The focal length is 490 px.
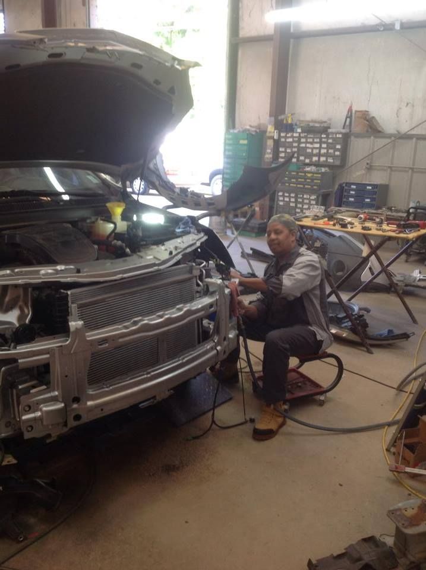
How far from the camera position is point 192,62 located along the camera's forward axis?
8.23 ft

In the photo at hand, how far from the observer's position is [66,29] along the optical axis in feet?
7.36

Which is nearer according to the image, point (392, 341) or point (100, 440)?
point (100, 440)

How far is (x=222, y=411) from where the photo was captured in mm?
2959

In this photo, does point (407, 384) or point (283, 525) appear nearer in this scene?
point (283, 525)

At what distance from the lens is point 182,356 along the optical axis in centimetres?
236

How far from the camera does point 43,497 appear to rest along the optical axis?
6.82 feet

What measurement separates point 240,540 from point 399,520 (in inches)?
25.0

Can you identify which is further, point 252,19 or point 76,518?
point 252,19

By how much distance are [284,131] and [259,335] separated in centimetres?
581

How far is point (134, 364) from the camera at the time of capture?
222cm

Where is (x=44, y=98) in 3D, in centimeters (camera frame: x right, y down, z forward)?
(-86, -95, 249)

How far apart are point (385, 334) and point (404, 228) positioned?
3.04 feet

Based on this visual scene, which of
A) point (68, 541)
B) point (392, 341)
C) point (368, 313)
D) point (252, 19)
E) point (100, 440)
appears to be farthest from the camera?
point (252, 19)

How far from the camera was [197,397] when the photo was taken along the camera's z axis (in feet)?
9.91

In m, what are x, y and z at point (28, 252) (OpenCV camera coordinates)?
(-0.85, -0.15, 2.27)

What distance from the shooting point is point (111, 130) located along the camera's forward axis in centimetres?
293

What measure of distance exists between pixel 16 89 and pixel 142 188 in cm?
147

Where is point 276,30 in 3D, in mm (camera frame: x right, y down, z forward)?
(1047, -4193, 8039)

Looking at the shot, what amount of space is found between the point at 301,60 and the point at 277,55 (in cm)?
45

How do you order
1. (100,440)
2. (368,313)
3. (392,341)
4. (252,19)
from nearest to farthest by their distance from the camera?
(100,440) → (392,341) → (368,313) → (252,19)

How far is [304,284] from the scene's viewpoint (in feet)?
9.21

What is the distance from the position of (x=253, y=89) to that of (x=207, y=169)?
4.73m
